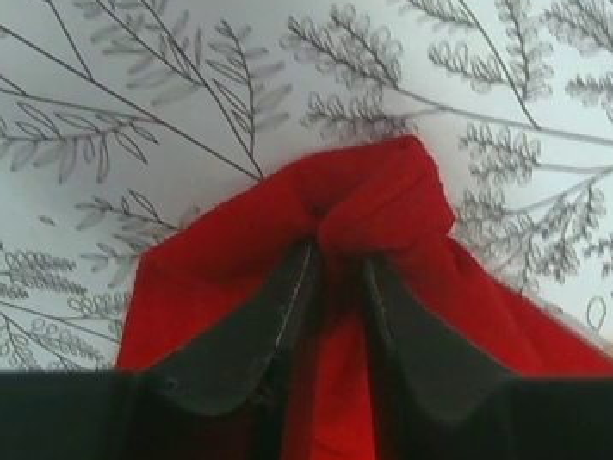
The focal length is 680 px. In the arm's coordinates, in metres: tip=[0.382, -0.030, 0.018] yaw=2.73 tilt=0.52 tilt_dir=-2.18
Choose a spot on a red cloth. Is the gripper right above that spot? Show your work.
Red cloth: pixel (374, 198)
Where the gripper would land: (336, 262)
Offset right in the image ~ 0.007 m
Offset up in the image ~ 0.016 m
Image right, in the arm's axes = (cos(yaw), sin(yaw)) = (cos(2.73), sin(2.73)) = (-0.916, 0.400)
Image up, in the arm's axes = (-sin(yaw), cos(yaw)) = (-0.400, -0.916)
Move = offset right * image right + offset up * image up = 0.007 * (-0.916, 0.400) + 0.016 * (-0.400, -0.916) = (-0.013, -0.012) m
New position = tip + move = (0.382, -0.030) + (-0.013, -0.012) = (0.369, -0.042) m
Distance to move = sqrt((-0.013)**2 + (-0.012)**2) = 0.018 m
Lined up (within 0.02 m)? 0.018 < 0.02, so yes
